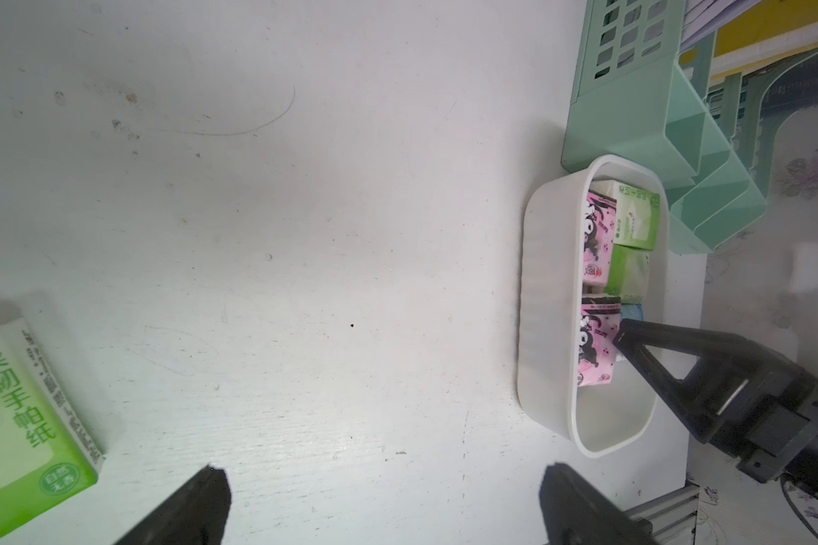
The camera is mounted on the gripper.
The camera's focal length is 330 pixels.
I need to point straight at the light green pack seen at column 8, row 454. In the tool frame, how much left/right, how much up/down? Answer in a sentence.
It's 149 millimetres to the left and 24 millimetres down.
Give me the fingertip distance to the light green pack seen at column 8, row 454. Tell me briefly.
153 millimetres.
